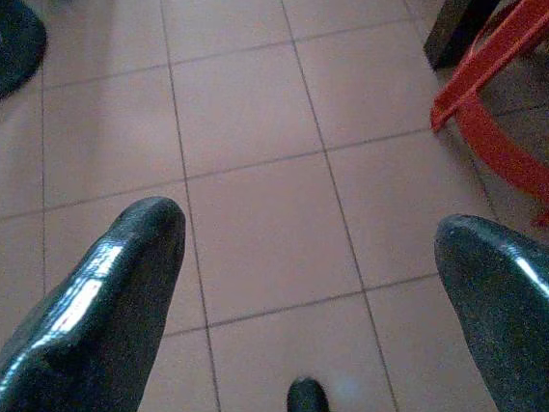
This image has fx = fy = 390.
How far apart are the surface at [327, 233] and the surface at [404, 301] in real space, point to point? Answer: 18.5 centimetres.
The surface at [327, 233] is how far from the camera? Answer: 75.2 centimetres.
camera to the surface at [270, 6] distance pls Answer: 90.9 centimetres.
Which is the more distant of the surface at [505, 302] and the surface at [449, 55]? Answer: The surface at [449, 55].
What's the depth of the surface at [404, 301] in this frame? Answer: 70.2 centimetres.
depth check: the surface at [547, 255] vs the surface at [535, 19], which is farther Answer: The surface at [535, 19].
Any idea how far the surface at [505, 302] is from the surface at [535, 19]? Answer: 59.4 centimetres.
